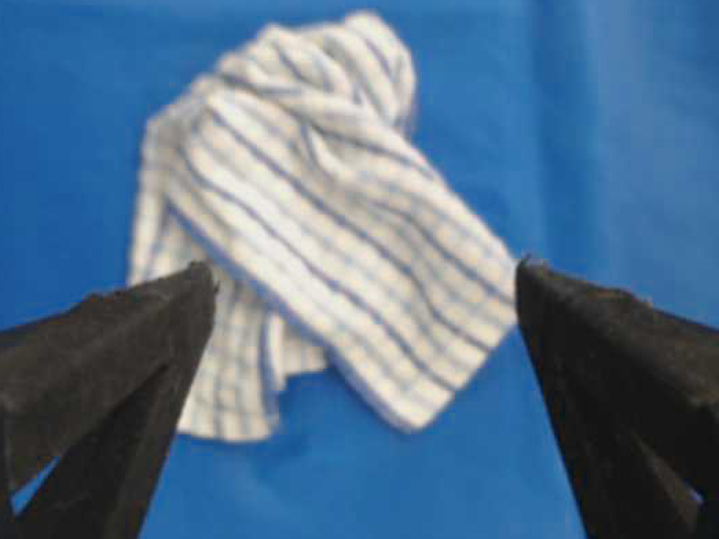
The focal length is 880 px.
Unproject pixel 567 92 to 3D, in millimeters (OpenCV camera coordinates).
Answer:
(113, -96, 474)

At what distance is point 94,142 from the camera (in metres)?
0.444

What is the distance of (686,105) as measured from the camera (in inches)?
18.45

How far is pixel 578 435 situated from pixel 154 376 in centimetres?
6.8

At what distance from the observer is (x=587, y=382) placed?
12.6 centimetres

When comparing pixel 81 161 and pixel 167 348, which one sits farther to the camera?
pixel 81 161

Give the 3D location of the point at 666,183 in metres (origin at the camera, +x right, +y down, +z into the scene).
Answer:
(0.163, -0.046, 0.466)

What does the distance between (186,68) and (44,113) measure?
77mm

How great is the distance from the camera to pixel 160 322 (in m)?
0.136

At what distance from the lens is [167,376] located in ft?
0.473

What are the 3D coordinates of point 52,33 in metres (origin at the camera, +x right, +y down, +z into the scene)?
(-0.157, -0.121, 0.444)

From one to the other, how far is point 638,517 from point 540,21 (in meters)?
0.400

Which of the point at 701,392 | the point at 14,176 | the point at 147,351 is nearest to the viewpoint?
the point at 701,392

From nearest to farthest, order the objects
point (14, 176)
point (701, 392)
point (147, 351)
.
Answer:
point (701, 392) → point (147, 351) → point (14, 176)

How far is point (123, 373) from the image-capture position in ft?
0.399

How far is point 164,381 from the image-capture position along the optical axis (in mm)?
143

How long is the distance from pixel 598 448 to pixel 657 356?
0.100 feet

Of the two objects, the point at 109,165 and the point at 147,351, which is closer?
the point at 147,351

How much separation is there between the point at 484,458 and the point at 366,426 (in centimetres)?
6.1

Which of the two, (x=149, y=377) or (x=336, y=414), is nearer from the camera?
(x=149, y=377)

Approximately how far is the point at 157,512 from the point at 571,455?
0.342 meters

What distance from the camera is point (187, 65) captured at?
463mm

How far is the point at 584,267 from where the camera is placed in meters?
0.458
